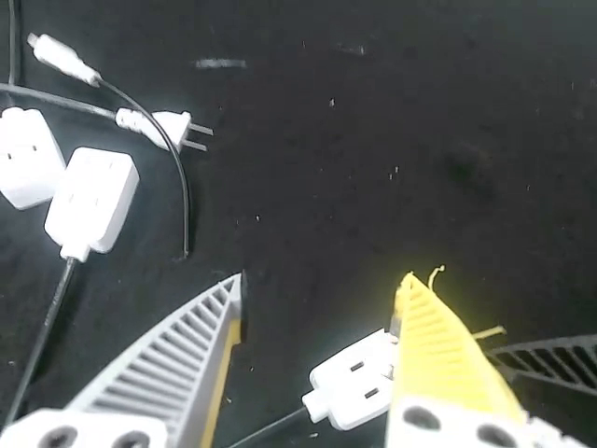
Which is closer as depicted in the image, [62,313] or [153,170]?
[62,313]

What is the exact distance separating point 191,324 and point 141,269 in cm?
11.8

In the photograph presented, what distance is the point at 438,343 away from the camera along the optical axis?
0.290ft

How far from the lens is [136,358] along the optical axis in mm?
88

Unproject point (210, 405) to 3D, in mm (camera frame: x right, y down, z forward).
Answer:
(-16, 40, 90)

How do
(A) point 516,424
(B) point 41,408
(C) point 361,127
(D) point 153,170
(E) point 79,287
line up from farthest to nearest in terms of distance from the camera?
1. (C) point 361,127
2. (D) point 153,170
3. (E) point 79,287
4. (B) point 41,408
5. (A) point 516,424

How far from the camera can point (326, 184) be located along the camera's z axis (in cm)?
24.4

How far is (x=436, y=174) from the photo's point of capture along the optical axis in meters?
0.255

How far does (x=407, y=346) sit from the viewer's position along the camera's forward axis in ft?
0.288

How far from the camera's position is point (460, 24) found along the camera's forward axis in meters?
0.323

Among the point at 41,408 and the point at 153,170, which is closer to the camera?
the point at 41,408

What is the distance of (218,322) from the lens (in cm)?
10.0

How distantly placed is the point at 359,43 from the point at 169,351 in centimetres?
27.1

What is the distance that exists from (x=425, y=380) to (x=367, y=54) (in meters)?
0.264

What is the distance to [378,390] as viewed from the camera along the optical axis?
0.585 feet

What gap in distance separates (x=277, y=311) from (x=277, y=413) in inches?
1.77

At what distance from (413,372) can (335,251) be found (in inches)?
5.72

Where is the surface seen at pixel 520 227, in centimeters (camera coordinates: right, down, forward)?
(13.3, 0.5, 24.3)

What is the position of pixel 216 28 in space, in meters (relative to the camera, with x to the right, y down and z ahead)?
(-0.049, -0.131, 0.295)

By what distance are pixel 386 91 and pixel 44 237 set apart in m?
0.220

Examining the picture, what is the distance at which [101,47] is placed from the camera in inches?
10.88

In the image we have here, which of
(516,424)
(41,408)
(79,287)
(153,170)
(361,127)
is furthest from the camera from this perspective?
(361,127)
